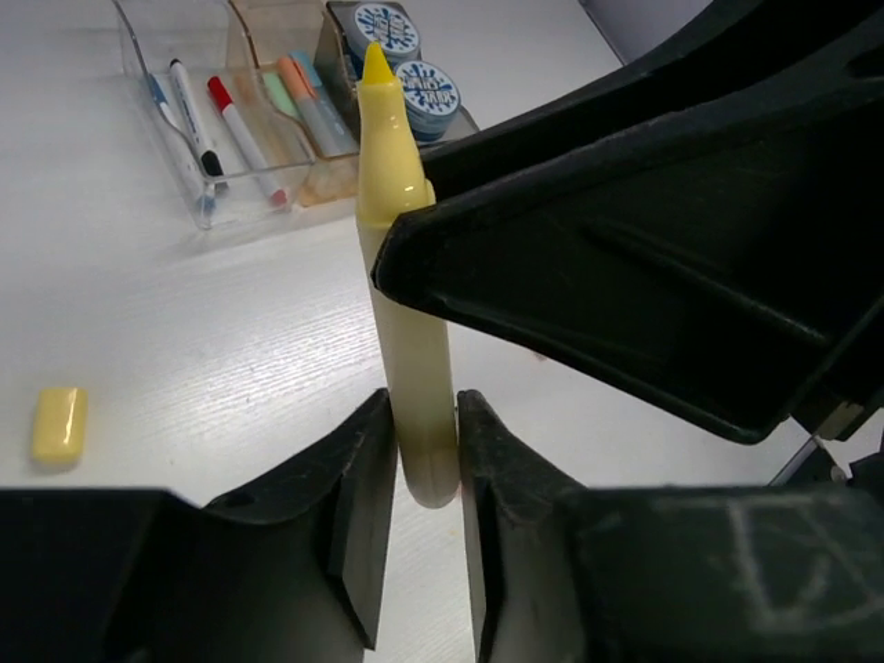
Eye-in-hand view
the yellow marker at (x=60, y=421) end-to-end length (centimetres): 4.0
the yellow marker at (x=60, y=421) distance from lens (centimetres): 29.4
